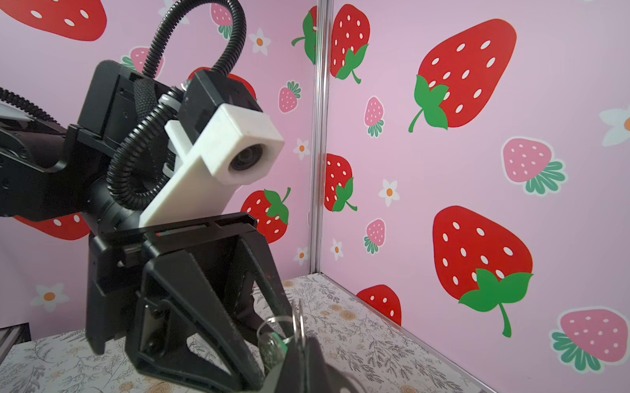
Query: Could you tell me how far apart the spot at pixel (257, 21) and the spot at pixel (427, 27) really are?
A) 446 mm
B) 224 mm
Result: A) 446 mm
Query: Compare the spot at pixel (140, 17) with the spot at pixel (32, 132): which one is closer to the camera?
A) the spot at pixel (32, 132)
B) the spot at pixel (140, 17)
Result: A) the spot at pixel (32, 132)
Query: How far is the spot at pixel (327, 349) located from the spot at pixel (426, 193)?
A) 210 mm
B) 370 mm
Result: B) 370 mm
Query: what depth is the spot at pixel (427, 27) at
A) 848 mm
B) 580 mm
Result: B) 580 mm
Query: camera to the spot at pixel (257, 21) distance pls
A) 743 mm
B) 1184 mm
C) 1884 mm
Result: A) 743 mm
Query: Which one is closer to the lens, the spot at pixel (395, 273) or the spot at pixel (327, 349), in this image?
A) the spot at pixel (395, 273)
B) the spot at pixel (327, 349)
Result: B) the spot at pixel (327, 349)
